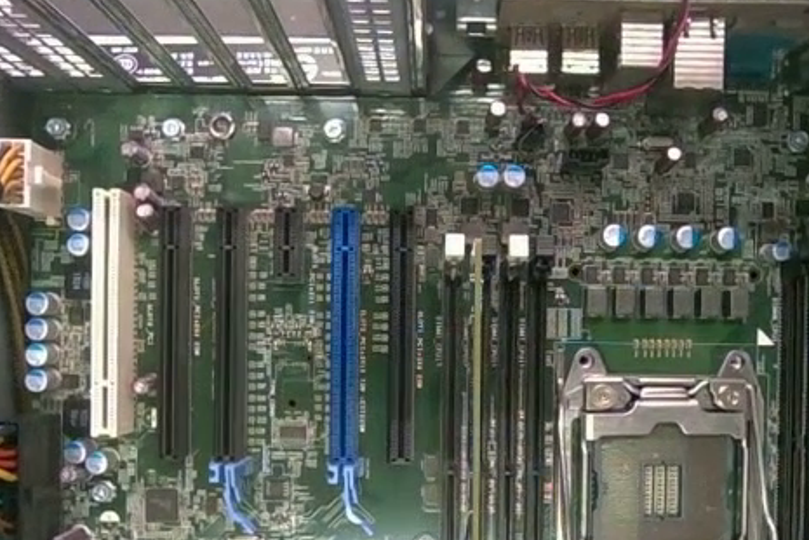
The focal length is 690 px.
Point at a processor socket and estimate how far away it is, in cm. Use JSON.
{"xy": [663, 519], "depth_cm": 25.1}
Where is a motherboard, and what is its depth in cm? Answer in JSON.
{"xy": [381, 345], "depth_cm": 25.1}
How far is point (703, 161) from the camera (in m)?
0.253
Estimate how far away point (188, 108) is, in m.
0.250
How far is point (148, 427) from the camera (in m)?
0.250
